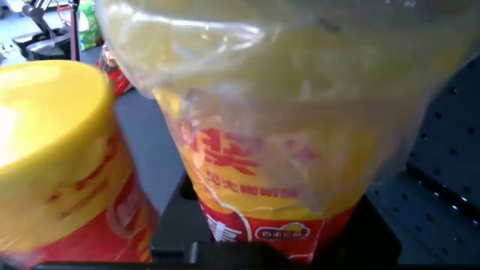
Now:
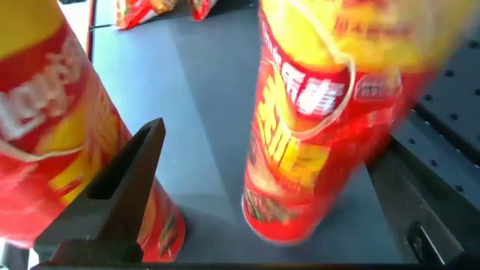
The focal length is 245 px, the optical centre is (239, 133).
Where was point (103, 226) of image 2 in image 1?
on the gripper
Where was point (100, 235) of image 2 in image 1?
on the gripper
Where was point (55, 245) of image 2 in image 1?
on the gripper
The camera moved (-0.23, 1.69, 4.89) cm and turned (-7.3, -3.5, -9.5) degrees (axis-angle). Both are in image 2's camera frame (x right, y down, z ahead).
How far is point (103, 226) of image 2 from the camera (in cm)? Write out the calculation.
In image 1: it moves with the camera, so can't triangulate
Estimated depth ≈ 6.9 cm
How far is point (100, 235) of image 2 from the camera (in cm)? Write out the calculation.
In image 1: it moves with the camera, so can't triangulate
Estimated depth ≈ 6.6 cm
